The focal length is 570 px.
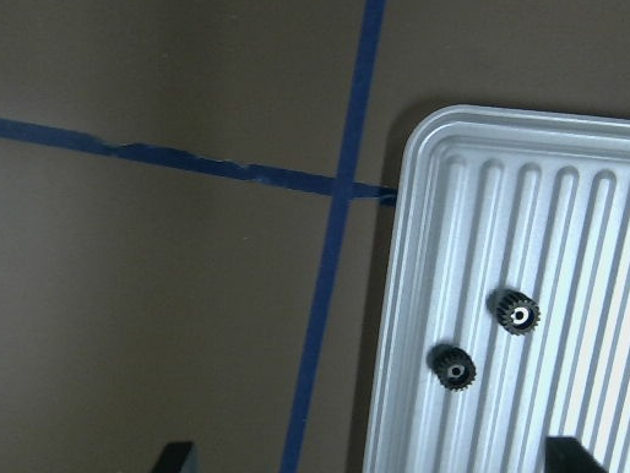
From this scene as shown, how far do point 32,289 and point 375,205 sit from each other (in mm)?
196

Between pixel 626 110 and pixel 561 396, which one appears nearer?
pixel 626 110

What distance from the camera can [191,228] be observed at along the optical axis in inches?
12.15

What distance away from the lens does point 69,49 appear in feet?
0.960

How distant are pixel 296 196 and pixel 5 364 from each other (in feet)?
0.638

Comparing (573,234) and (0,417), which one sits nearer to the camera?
(573,234)

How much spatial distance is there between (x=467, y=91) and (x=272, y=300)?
152 millimetres

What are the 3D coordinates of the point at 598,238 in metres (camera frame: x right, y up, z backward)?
(0.153, -0.001, -0.301)

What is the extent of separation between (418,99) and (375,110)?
0.074 ft

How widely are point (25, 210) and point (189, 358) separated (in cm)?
12.0

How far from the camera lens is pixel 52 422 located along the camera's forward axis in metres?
0.335

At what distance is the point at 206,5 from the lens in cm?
28.6

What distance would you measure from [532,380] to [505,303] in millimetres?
53

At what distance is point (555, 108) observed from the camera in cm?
29.0

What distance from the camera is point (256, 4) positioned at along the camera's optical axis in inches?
11.22

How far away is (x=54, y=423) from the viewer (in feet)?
1.098

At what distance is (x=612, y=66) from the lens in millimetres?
284

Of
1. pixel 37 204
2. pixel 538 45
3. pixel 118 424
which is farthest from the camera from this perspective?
pixel 118 424

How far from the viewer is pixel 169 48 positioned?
29.1 cm

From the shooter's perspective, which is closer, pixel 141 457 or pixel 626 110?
pixel 626 110

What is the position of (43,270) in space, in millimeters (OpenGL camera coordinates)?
(-150, -19, -316)

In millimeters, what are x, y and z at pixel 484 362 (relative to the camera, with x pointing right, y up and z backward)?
(96, -71, -316)

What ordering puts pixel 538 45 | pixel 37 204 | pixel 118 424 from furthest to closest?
1. pixel 118 424
2. pixel 37 204
3. pixel 538 45
